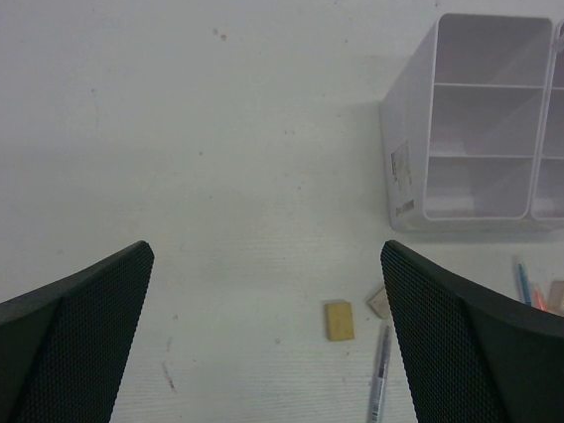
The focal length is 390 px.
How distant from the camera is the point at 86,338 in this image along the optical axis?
0.327ft

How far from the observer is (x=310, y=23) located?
16.57 inches

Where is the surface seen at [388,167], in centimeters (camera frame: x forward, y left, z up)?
(38.1, -10.5, 4.4)

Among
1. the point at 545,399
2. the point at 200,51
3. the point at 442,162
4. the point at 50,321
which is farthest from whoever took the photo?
the point at 200,51

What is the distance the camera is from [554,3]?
1.531 ft

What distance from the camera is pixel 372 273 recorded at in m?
0.369

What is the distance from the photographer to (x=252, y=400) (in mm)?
333

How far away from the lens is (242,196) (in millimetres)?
371

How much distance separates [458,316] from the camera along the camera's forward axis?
8.7 centimetres

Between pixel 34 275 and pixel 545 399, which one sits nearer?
pixel 545 399

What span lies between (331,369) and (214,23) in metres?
0.366

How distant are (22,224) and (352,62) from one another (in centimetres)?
36.1

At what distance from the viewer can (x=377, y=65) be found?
0.419 meters

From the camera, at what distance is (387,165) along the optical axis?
0.384 metres

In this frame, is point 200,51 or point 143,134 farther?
point 200,51

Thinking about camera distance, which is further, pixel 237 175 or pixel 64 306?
pixel 237 175

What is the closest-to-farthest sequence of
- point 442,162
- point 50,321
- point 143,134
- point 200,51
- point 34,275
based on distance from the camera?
point 50,321 → point 442,162 → point 34,275 → point 143,134 → point 200,51

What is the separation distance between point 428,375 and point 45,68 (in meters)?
0.429

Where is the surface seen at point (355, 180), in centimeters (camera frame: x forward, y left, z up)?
(38.7, -7.4, 3.1)

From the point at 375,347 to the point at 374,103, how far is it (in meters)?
0.244

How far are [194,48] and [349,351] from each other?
33.6cm

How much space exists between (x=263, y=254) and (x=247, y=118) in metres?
0.137

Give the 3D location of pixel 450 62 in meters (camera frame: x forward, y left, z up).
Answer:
(0.327, -0.144, 0.128)
